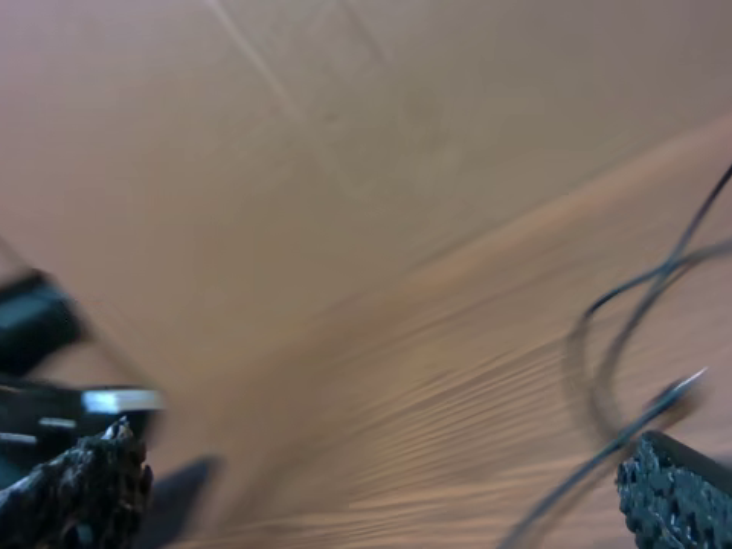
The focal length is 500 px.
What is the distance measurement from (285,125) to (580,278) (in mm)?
422

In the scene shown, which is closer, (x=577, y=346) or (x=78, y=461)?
(x=78, y=461)

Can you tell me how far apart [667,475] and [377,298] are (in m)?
0.63

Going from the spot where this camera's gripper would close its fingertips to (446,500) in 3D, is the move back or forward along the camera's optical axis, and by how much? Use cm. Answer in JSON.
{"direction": "forward", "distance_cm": 23.9}

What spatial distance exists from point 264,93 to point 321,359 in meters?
0.35

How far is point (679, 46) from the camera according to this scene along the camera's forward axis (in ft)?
1.54

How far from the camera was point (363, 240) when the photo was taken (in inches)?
28.04

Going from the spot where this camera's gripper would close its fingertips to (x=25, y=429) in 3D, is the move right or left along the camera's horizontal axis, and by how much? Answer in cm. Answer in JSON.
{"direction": "left", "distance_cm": 19.4}

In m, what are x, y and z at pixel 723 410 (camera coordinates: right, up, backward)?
(0.191, -0.073, -0.252)

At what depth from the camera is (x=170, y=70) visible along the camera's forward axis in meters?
0.67

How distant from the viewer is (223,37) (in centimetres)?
61.8

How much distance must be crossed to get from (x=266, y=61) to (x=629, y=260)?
478 millimetres

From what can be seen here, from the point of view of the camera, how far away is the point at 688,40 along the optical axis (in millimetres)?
464

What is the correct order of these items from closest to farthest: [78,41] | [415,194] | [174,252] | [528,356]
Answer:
[528,356], [415,194], [78,41], [174,252]

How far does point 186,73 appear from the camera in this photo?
0.66m

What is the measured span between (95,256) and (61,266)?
9.8 cm

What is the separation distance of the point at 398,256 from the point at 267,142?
23.9cm

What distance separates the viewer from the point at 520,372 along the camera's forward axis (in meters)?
0.38

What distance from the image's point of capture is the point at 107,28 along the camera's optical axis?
0.67 metres

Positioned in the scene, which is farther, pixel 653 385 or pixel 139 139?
pixel 139 139

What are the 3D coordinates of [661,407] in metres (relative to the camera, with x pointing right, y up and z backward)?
(0.168, -0.076, -0.271)

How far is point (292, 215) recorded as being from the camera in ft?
2.40

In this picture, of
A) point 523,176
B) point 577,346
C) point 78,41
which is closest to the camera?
point 577,346

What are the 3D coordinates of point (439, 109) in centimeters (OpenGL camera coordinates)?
(8.8, 19.6, -57.9)

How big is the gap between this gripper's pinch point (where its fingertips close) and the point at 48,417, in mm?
280

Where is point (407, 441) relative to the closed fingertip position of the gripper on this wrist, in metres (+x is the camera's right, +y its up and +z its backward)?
(0.030, -0.105, -0.316)

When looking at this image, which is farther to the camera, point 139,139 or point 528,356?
point 139,139
